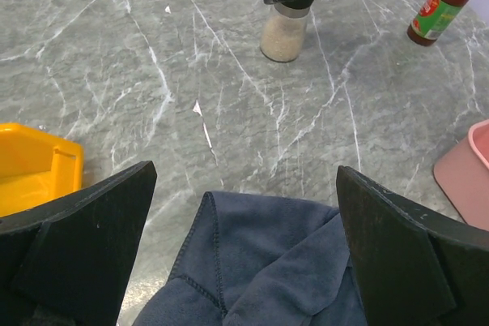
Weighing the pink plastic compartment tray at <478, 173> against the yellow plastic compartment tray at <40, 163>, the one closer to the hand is the yellow plastic compartment tray.
